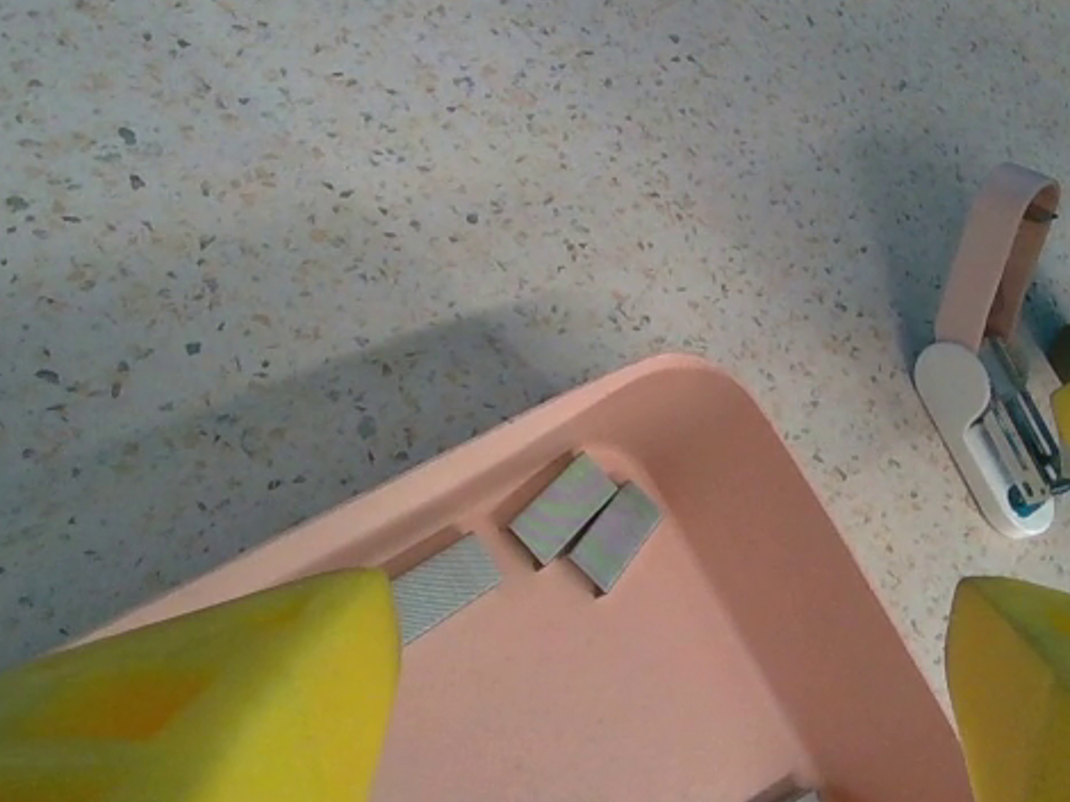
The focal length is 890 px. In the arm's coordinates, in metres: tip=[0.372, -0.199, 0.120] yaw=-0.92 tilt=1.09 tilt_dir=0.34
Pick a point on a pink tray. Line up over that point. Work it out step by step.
Pink tray: at (818, 550)
Going straight down, the gripper lands at: (401, 712)
Gap right in the image ≈ 0.076 m
Gap up in the image ≈ 0.034 m
Image right, in the arm's axes = (cos(yaw), sin(yaw)) = (cos(-0.92), sin(-0.92)) = (0.606, -0.796)
Image up, in the arm's axes = (-sin(yaw), cos(yaw)) = (0.796, 0.606)
Move = gap right × image right + gap up × image up = 0.076 × (0.606, -0.796) + 0.034 × (0.796, 0.606) = (0.073, -0.040) m
New position = tip + move = (0.372, -0.199) + (0.073, -0.040) = (0.445, -0.239) m
Distance to move = √(0.073² + (-0.040)²) = 0.083 m
Lined up before moving (within 0.02 m)? 0.083 ≥ 0.02, so no
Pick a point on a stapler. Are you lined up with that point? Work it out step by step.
Stapler: at (982, 420)
Going straight down, the gripper lands at: (401, 712)
Gap right in the image ≈ 0.161 m
Gap up in the image ≈ 0.090 m
Image right, in the arm's axes = (cos(yaw), sin(yaw)) = (cos(-0.92), sin(-0.92)) = (0.606, -0.796)
Image up, in the arm's axes = (-sin(yaw), cos(yaw)) = (0.796, 0.606)
Move = gap right × image right + gap up × image up = 0.161 × (0.606, -0.796) + 0.090 × (0.796, 0.606) = (0.169, -0.074) m
New position = tip + move = (0.372, -0.199) + (0.169, -0.074) = (0.541, -0.273) m
Distance to move = √(0.169² + (-0.074)²) = 0.184 m
Lined up (within 0.02 m)? 0.184 ≥ 0.02, so no
